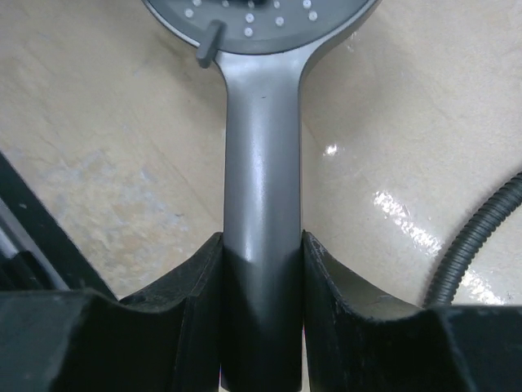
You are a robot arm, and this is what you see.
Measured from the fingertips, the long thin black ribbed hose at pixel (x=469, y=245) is 0.120 m away.
